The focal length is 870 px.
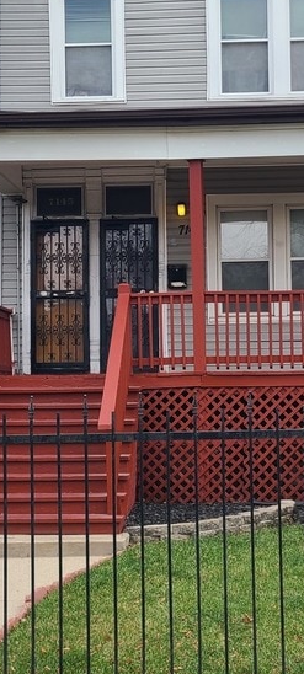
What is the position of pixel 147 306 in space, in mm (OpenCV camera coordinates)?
(-64, -417, 12189)

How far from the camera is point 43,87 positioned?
13.4 meters

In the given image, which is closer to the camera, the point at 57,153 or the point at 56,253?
the point at 57,153

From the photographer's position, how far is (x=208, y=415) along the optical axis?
10.6 m

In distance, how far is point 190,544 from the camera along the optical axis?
8.11m

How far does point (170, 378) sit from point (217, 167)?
3.75 metres

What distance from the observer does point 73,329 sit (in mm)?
12996

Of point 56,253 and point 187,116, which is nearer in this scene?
point 187,116

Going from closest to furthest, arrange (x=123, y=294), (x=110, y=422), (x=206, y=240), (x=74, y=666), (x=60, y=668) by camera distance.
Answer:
(x=60, y=668) < (x=74, y=666) < (x=110, y=422) < (x=123, y=294) < (x=206, y=240)

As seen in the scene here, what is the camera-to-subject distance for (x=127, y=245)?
42.6ft

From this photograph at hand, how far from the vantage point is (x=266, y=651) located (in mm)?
5117

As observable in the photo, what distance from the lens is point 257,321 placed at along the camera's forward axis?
10.7m

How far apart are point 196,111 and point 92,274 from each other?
10.6ft

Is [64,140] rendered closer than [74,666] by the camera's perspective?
No

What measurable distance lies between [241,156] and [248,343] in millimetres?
2422

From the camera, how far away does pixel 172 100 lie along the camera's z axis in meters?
13.2

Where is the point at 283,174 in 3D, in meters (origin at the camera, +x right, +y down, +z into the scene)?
(1.96, -2.42, 12.94)

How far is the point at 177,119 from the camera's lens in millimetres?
10775

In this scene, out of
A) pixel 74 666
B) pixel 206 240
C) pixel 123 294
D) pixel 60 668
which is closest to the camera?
pixel 60 668

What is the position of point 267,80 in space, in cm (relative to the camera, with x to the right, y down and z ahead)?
(174, -384, 1311)

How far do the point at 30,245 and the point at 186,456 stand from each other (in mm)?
4429

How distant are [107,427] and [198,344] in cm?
247

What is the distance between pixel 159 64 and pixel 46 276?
3608 mm
